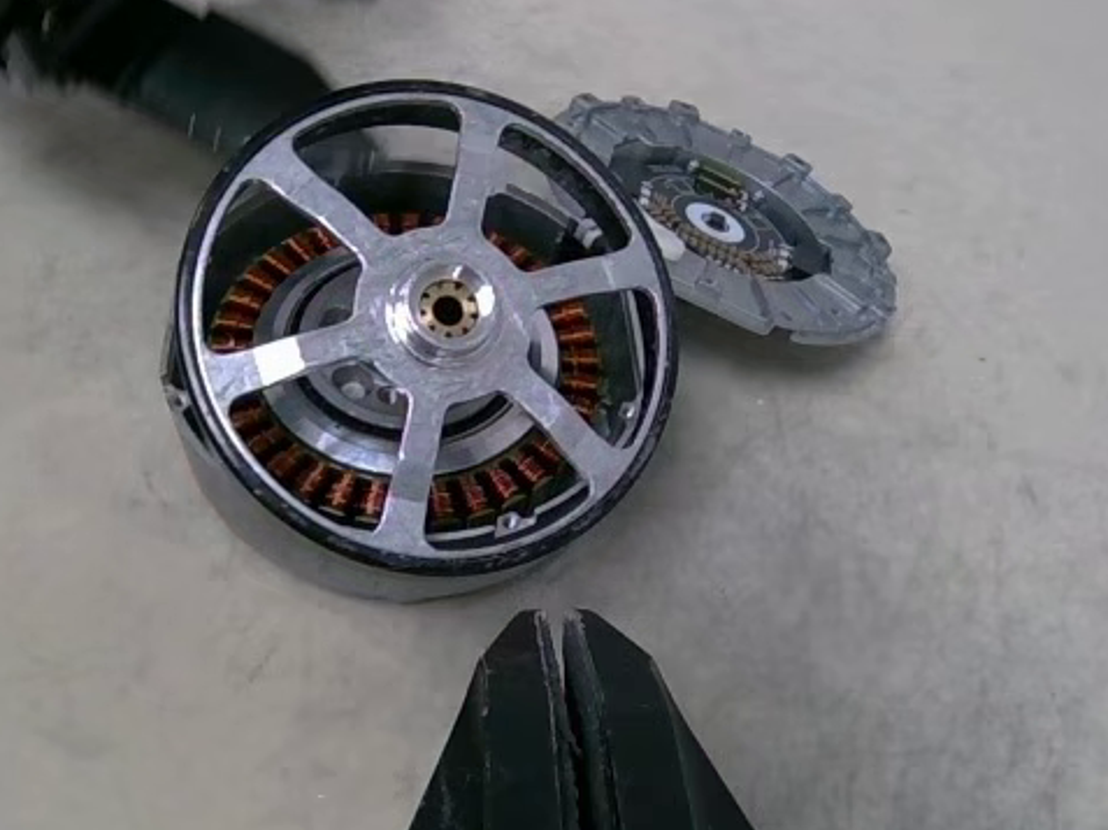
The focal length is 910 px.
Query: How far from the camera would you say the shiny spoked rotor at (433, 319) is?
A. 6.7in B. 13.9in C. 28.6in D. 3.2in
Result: A. 6.7in
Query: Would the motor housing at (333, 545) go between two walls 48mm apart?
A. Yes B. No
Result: B. No
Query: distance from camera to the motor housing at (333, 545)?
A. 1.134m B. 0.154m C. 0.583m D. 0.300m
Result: B. 0.154m
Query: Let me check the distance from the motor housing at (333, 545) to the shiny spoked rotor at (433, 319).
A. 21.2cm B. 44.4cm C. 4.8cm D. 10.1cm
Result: C. 4.8cm
